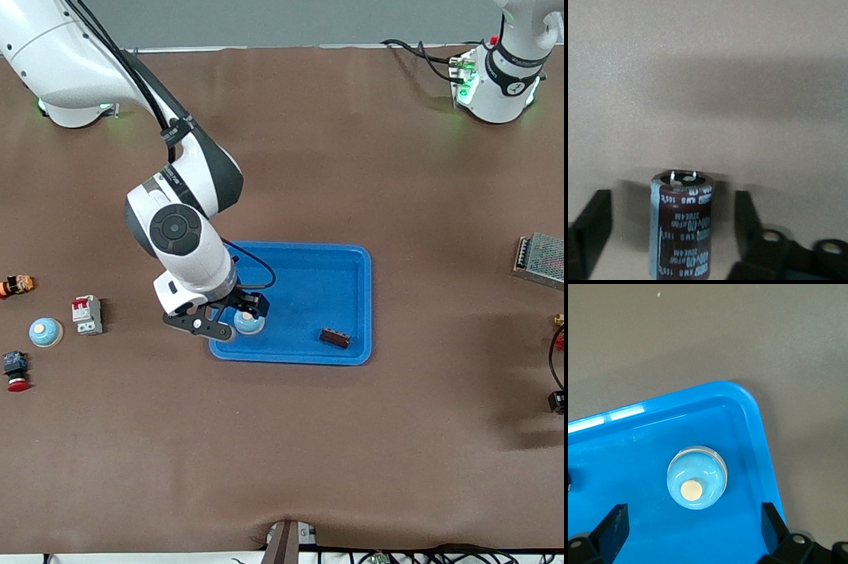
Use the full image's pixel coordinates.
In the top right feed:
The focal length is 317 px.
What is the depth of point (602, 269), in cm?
17.1
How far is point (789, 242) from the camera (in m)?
0.11
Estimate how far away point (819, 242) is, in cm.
10.9
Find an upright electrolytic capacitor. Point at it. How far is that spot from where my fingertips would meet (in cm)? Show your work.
Where the fingertips would meet: at (672, 215), depth ≈ 16.4 cm
Upright electrolytic capacitor: at (682, 239), depth ≈ 13.6 cm
Forward = object depth - fingertip depth = 13.6 - 16.4 = -2.8 cm
Right of the fingertips ≈ 0.6 cm
Down from the fingertips ≈ 0.0 cm
Straight-line distance = √(forward² + right² + down²) = √((-2.8)² + 0.6² + 0.0²) = 2.9 cm
